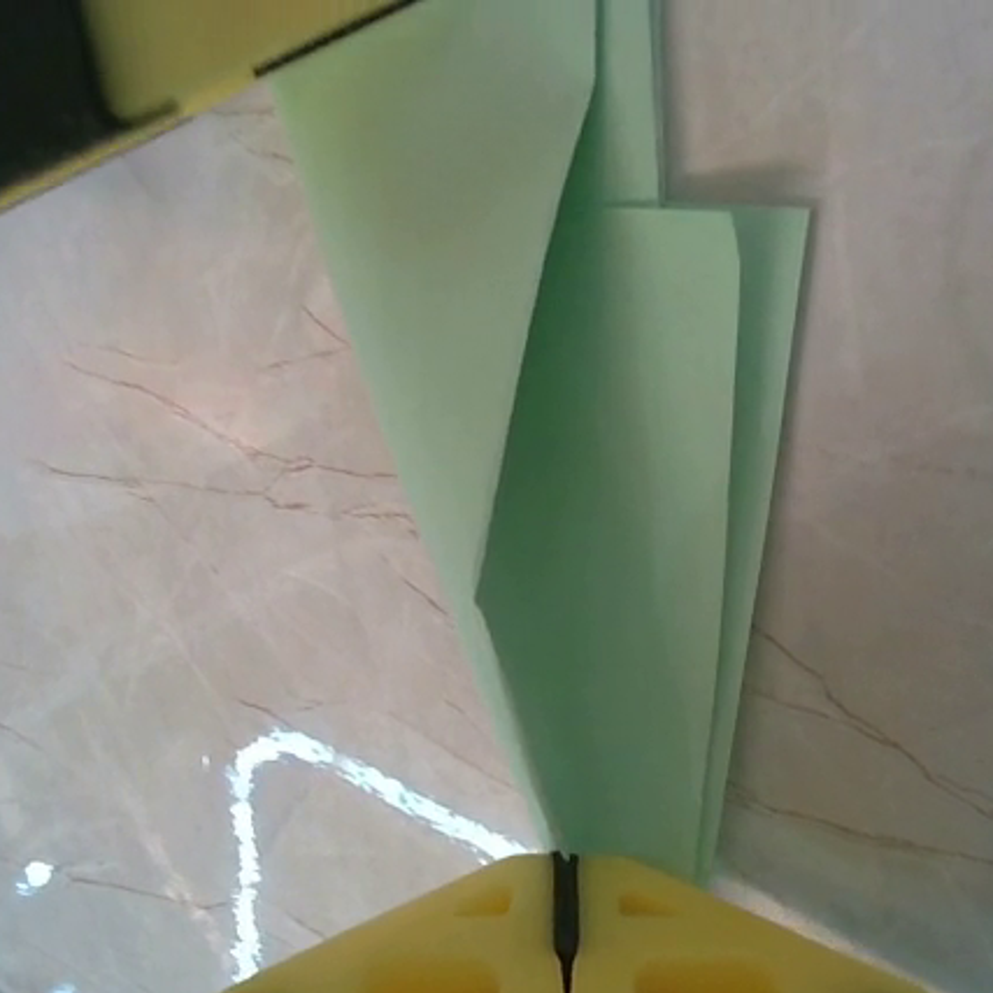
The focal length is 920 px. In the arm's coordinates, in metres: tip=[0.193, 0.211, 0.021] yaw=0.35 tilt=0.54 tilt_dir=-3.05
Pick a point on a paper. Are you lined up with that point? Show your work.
Paper: pixel (577, 401)
Where the gripper would land: (627, 837)
Gap right in the image ≈ -0.006 m
Gap up in the image ≈ 0.049 m
Image right, in the arm's axes = (cos(yaw), sin(yaw)) = (cos(0.35), sin(0.35)) = (0.939, 0.343)
Image up, in the arm's axes = (-sin(yaw), cos(yaw)) = (-0.343, 0.939)
Move = gap right · image right + gap up · image up = -0.006 · (0.939, 0.343) + 0.049 · (-0.343, 0.939) = (-0.022, 0.044) m
Goal = tip + move = (0.193, 0.211) + (-0.022, 0.044) = (0.171, 0.255) m
Length of the move = √((-0.022)² + 0.044²) = 0.049 m
Lined up (within 0.02 m)? 0.049 ≥ 0.02, so no
